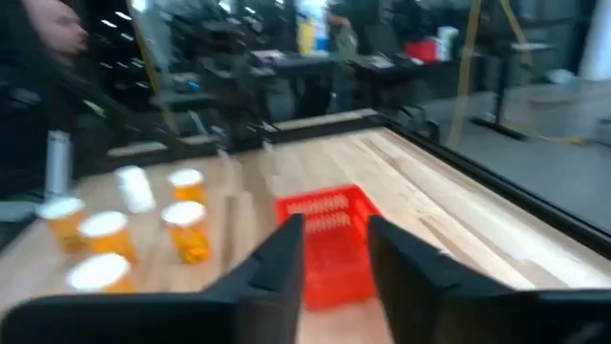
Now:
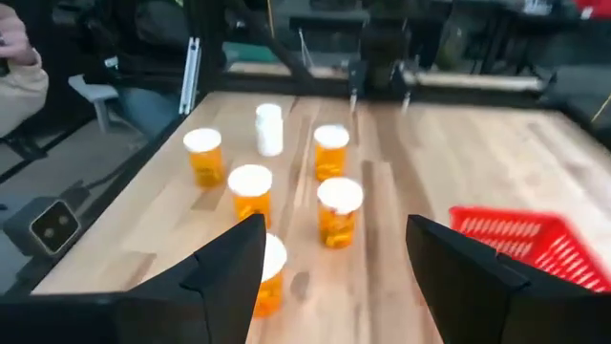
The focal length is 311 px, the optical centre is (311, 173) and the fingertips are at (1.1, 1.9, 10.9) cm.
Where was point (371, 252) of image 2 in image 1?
[227, 258]
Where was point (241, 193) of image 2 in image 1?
[89, 234]
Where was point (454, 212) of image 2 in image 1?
[277, 202]
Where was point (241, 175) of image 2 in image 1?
[95, 222]
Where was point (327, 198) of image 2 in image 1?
[170, 217]
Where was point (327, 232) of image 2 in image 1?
[184, 250]
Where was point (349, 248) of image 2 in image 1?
[208, 259]
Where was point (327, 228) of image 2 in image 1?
[183, 247]
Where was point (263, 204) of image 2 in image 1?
[120, 246]
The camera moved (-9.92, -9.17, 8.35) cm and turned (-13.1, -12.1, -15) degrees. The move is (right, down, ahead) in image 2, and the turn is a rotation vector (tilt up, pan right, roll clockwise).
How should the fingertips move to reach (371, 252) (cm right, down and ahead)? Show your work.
In image 1: (227, 258)
Lens distortion: small
With the camera's turn undone = (227, 258) rotated by (13.1, 12.1, 15) degrees = (287, 169)
Parallax in x = 287 − 371 = -84 px
Pixels from centre = 287 − 311 = -24 px
Depth = (focal length × move right − pixels from centre × move ahead) / parallax = (311 × (-9.92) − (-24) × 8.35) / (-84) = (-3085.12 − (-200.4)) / (-84) = -2884.72 / (-84) = 34.3 cm
Right of the camera = (x − centre x) × depth / focal length = (371 − 311) × 34.3 / 311 = 6.6 cm
Down from the camera = (y − centre y) × depth / focal length = (252 − 173) × 34.3 / 311 = 8.7 cm
From the fingertips = (right, down, depth) − fingertips = (6.6, 8.7, 34.3) − (1.1, 1.9, 10.9) = (5.5, 6.8, 23.4) cm
Between the fingers? no
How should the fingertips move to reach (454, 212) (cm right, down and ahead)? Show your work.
In image 1: (277, 202)
Lens distortion: small
With the camera's turn undone = (277, 202) rotated by (13.1, 12.1, 15) degrees = (345, 130)
Parallax in x = 345 − 454 = -109 px
Pixels from centre = 345 − 311 = 34 px
Depth = (focal length × move right − pixels from centre × move ahead) / parallax = (311 × (-9.92) − 34 × 8.35) / (-109) = (-3085.12 − 283.9) / (-109) = -3369.02 / (-109) = 30.9 cm
Right of the camera ≈ 14.4 cm
Down from the camera ≈ 3.9 cm
From the fingertips = (right, down, depth) − fingertips = (14.4, 3.9, 30.9) − (1.1, 1.9, 10.9) = (13.3, 2.0, 20.0) cm
Between the fingers? no
